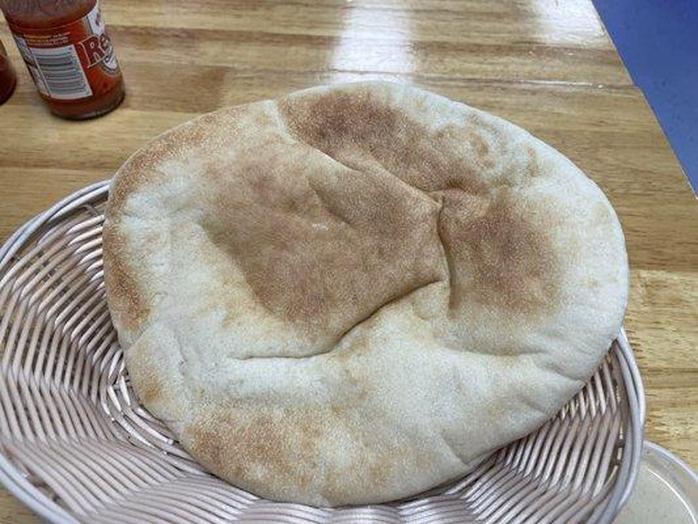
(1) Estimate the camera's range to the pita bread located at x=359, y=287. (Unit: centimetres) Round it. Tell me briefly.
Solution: Looking through the camera, the pita bread located at x=359, y=287 is about 45 centimetres away.
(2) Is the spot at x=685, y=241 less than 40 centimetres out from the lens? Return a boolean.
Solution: false
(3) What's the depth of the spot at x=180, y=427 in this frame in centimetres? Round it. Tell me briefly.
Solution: Looking through the camera, the spot at x=180, y=427 is about 44 centimetres away.
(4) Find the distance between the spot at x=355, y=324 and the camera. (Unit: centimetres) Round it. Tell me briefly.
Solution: The spot at x=355, y=324 lies at roughly 45 centimetres from the camera.
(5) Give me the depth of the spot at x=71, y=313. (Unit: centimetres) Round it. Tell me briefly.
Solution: The spot at x=71, y=313 has a depth from the camera of 47 centimetres.
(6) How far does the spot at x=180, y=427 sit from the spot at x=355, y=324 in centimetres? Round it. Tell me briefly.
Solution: The 3D distance between the spot at x=355, y=324 and the spot at x=180, y=427 comes to 9 centimetres.
